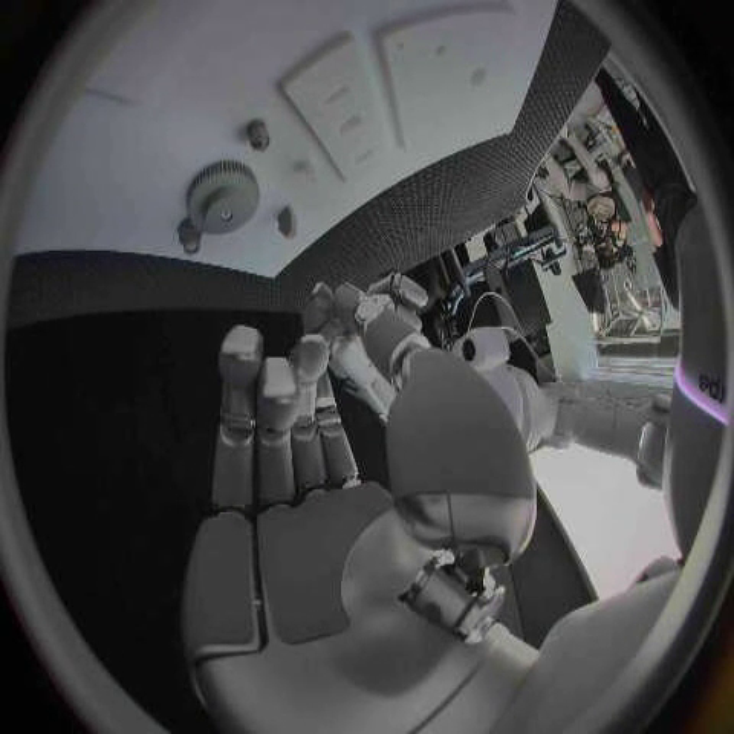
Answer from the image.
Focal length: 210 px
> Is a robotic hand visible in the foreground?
Yes, it is.
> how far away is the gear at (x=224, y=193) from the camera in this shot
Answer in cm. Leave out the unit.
11.4
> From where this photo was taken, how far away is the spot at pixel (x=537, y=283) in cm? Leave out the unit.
84.0
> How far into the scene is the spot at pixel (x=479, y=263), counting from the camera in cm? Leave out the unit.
90.8
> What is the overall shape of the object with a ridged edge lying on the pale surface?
Round
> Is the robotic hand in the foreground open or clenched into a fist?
Open
